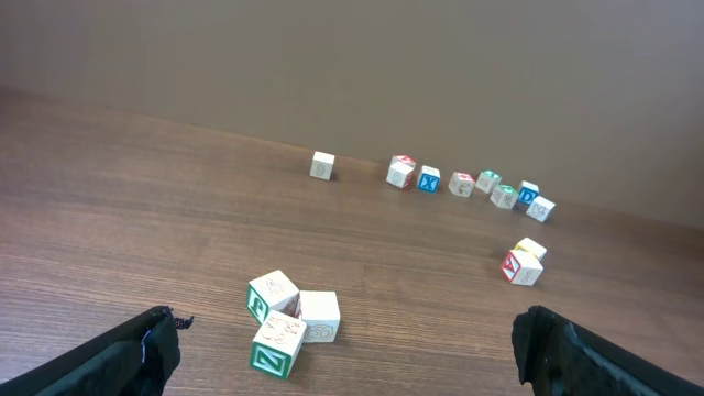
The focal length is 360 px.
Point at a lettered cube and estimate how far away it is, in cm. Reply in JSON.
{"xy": [521, 268], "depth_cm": 41.1}
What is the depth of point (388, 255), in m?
0.41
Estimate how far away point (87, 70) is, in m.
0.54
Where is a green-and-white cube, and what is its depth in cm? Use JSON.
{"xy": [490, 179], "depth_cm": 62.3}
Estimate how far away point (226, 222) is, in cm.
39.0
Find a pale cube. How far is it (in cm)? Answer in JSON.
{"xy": [323, 160], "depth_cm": 51.8}
